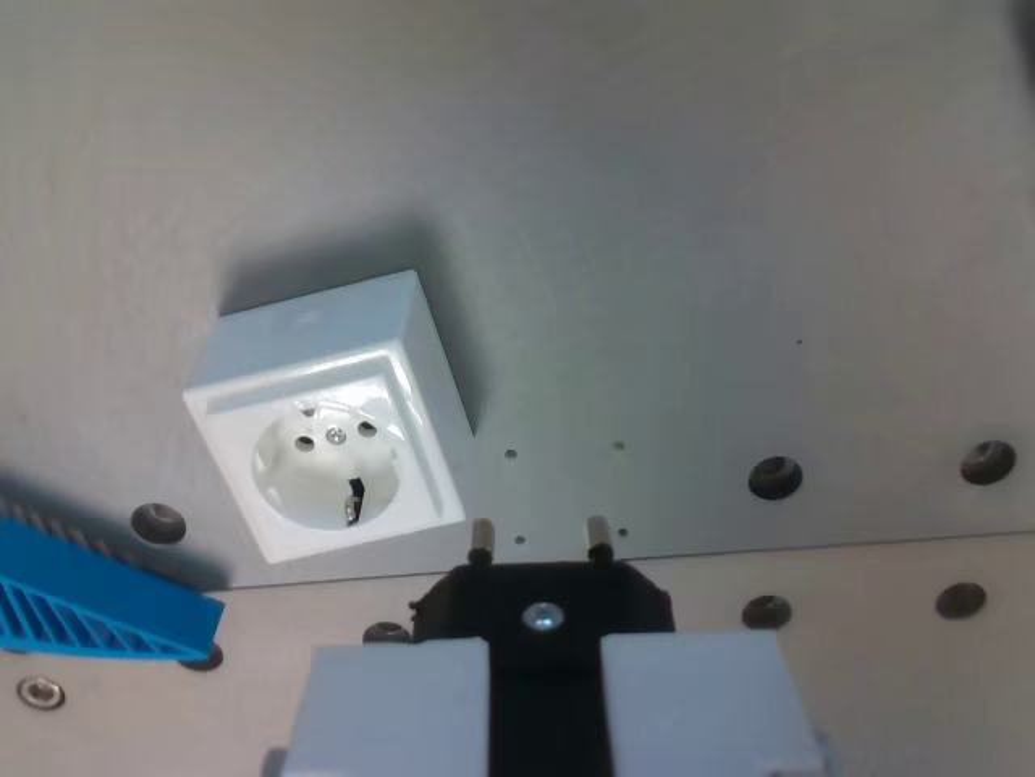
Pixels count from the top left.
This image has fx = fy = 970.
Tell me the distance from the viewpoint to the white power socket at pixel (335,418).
Its depth is about 27.4 centimetres.
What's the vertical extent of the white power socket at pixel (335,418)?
It's 5.1 centimetres tall.
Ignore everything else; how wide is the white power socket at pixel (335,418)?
Somewhere near 7.4 centimetres.
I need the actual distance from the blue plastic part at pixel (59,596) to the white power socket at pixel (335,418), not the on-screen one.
Around 11.2 centimetres, point to point.
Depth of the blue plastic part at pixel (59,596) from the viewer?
Roughly 30.6 centimetres.
